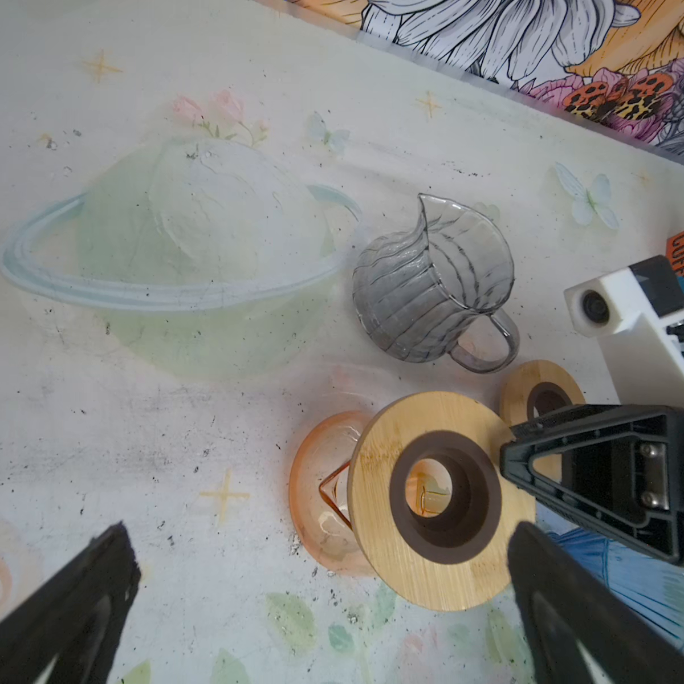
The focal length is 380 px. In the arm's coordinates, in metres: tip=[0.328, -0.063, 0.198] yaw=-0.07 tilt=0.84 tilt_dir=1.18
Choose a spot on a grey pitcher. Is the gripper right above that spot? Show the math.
Grey pitcher: at (434, 276)
Spot straight below the gripper: (226, 496)
Offset right in the picture: about 0.114 m
Offset up in the picture: about 0.130 m
Picture right, in the arm's axes = (cos(yaw), sin(yaw)) = (cos(-0.07), sin(-0.07)) = (0.998, -0.070)
Picture up, in the arm's axes = (-sin(yaw), cos(yaw)) = (0.070, 0.998)
Move = offset right * picture right + offset up * picture up = 0.114 * (0.998, -0.070) + 0.130 * (0.070, 0.998) = (0.123, 0.122) m
New position = tip + move = (0.328, -0.063) + (0.123, 0.122) = (0.451, 0.059) m
Distance to move = sqrt(0.123^2 + 0.122^2) = 0.173 m
Lined up (within 0.02 m)? 0.173 >= 0.02, so no
